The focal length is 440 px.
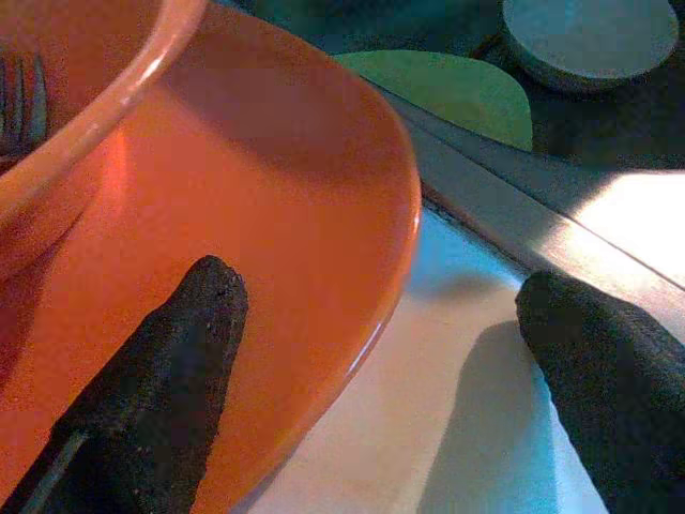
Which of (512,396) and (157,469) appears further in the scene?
(512,396)

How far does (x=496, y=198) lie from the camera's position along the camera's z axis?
5.22 inches

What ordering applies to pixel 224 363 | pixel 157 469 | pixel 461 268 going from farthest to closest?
pixel 461 268 → pixel 224 363 → pixel 157 469

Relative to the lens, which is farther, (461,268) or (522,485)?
(461,268)

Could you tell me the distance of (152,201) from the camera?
125 mm

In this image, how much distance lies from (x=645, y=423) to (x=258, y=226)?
0.295 feet

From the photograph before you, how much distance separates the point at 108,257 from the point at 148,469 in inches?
2.96

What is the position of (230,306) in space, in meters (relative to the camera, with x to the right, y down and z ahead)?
(-0.024, 0.010, 0.088)

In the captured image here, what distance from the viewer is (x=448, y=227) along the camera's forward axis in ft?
0.417

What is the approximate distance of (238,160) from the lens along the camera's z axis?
126mm

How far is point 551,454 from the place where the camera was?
0.095 m

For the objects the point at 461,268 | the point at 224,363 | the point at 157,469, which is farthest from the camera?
the point at 461,268

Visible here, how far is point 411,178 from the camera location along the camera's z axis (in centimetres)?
10.5

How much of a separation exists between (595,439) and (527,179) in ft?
0.277

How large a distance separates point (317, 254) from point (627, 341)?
0.210 feet

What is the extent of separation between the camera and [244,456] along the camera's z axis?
80 mm

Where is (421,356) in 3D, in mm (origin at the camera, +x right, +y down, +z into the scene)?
(18, 24, 108)

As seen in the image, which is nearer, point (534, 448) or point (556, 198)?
point (534, 448)

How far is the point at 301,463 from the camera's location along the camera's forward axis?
3.75 inches

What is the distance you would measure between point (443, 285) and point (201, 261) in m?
0.062

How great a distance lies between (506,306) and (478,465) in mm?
40

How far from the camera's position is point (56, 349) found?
4.14 inches

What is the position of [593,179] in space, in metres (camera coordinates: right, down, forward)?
(0.076, -0.024, 0.134)
